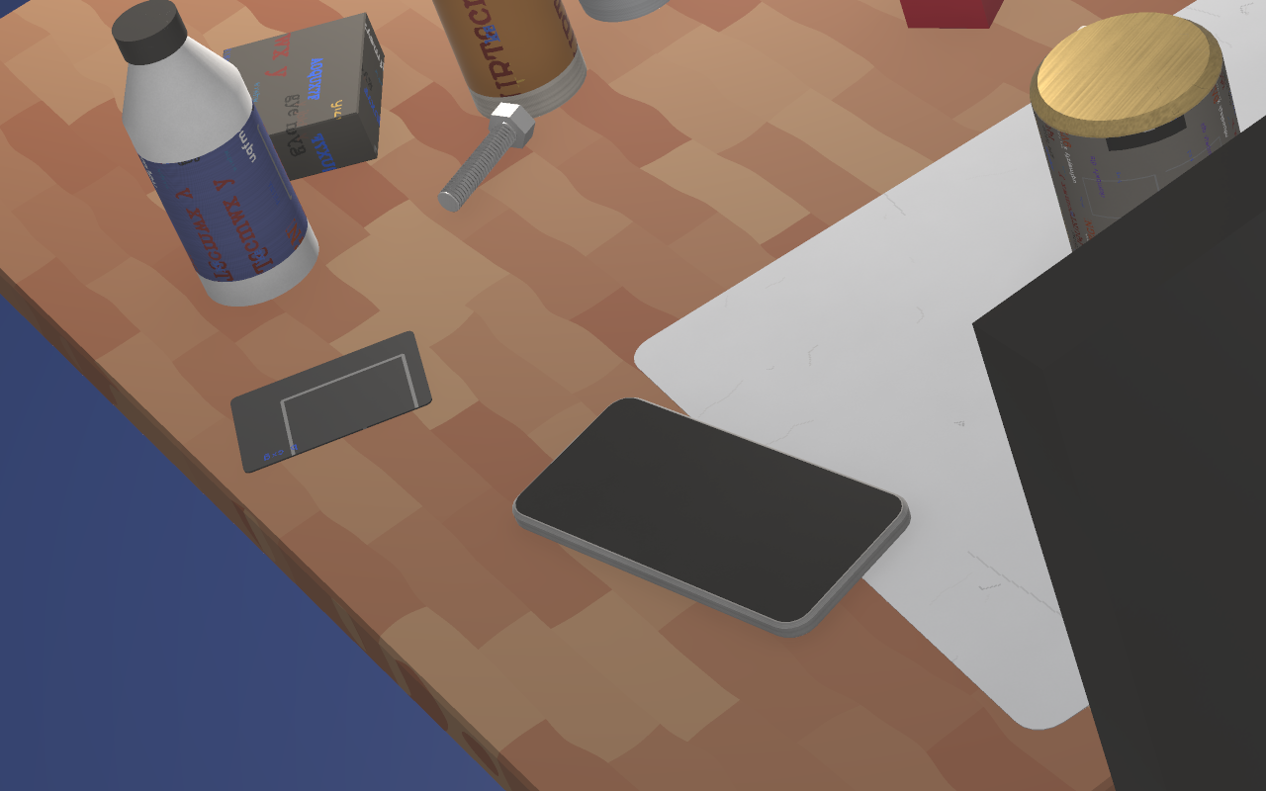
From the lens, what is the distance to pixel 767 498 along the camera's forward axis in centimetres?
130.1

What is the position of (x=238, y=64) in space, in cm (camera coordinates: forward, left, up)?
(161.7, 19.0, 16.0)

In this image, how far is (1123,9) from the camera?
58.46 inches

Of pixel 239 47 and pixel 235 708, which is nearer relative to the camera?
pixel 239 47

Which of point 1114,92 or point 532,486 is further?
point 532,486

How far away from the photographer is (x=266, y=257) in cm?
150.0

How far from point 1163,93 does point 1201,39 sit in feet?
0.109

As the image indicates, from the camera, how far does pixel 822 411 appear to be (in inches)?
52.86

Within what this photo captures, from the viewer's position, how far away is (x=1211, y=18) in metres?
1.460

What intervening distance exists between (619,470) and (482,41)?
27.8 centimetres

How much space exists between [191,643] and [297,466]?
39.69 inches

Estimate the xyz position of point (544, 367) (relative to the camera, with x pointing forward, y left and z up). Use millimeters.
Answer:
(1418, 38, 12)

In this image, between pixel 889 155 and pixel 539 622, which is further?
pixel 889 155

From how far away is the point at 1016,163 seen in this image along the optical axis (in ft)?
4.675

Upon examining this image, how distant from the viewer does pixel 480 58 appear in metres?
1.540

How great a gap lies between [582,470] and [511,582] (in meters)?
0.057

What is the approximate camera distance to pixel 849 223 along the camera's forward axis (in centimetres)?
142.8

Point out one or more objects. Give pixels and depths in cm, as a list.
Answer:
- bottle (211, 160): 146.4 cm
- bolt (489, 152): 152.5 cm
